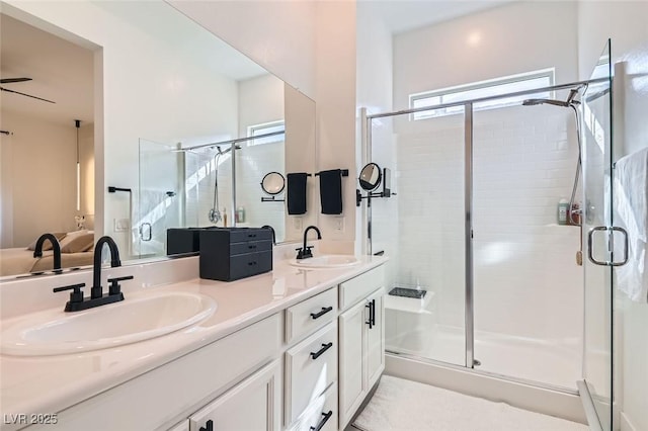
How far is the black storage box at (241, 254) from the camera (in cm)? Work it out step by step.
Edge pixels: (199, 254), (273, 254)
Real span: about 31.2 cm
Span in the image = 273 - 199 = 74 px
Focal length: about 310 px
Depth = focal length * real span / span in the image = 310 * 31.2 / 74 = 130.7 cm
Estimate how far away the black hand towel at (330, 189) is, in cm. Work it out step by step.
Edge pixels: (329, 170), (332, 215)
Real span: about 33.1 cm
Span in the image = sqrt((332 - 329)^2 + (215 - 170)^2) = 45 px
Depth = focal length * real span / span in the image = 310 * 33.1 / 45 = 228.0 cm
